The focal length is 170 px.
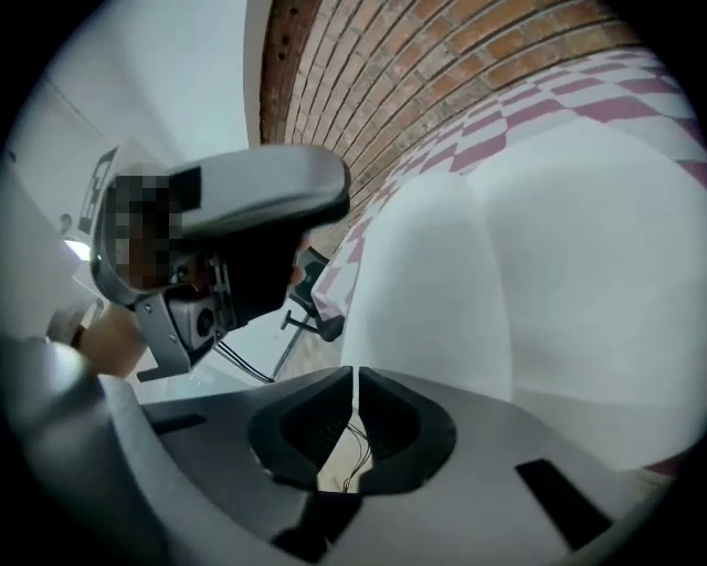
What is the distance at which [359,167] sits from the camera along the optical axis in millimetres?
699

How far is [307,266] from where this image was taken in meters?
1.312

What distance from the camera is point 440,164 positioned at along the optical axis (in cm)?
22.4

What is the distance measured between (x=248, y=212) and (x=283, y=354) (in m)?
3.230

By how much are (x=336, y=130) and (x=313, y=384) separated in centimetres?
85.1

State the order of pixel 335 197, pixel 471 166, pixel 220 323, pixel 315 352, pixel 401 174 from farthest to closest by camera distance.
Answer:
pixel 315 352
pixel 401 174
pixel 471 166
pixel 220 323
pixel 335 197

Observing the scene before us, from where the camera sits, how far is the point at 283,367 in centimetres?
277.9

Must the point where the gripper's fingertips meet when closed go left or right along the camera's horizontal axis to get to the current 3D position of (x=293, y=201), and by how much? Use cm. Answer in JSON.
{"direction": "left", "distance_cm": 2.3}

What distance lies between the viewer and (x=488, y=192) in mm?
102

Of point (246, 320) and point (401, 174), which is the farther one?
point (401, 174)

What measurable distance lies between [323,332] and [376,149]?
1.136 m

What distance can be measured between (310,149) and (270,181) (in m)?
0.026

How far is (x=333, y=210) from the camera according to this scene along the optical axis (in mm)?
89

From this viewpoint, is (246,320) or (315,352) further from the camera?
(315,352)

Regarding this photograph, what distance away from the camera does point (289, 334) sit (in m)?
2.770

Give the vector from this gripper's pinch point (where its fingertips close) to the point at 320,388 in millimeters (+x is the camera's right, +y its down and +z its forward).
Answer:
(-7, -11, -47)

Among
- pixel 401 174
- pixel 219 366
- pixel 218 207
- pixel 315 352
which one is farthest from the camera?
pixel 219 366

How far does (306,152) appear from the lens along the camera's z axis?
0.214 ft

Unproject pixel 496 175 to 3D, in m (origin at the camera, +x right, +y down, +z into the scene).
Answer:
(0.119, -0.092, 0.101)

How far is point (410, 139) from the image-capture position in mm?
461

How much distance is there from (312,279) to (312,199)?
1277 millimetres

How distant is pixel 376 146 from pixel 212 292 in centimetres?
73.6

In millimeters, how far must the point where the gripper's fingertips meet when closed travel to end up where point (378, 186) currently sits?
846

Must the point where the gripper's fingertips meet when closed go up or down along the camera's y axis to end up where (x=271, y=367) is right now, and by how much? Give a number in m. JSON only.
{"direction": "down", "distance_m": 1.497}

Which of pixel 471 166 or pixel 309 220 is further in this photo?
pixel 471 166

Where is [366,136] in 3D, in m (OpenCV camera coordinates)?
(0.042, -0.576, 0.529)

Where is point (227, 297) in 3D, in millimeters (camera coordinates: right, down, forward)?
(-100, 11, 112)
